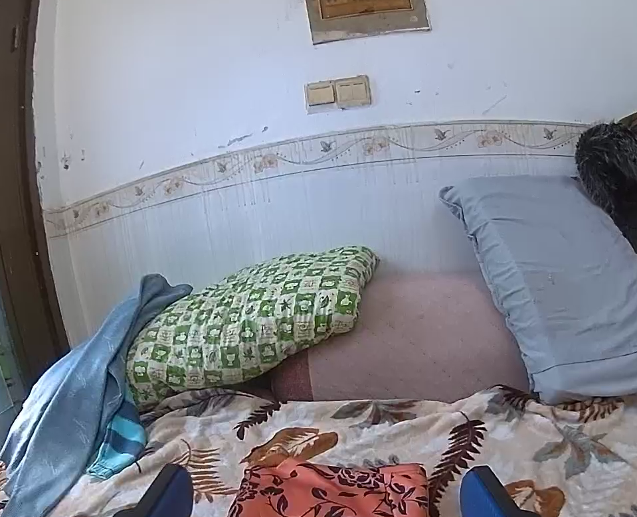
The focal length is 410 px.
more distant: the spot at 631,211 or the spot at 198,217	The spot at 198,217
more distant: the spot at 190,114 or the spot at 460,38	The spot at 190,114
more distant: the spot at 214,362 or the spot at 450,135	The spot at 450,135
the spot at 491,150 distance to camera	99 cm
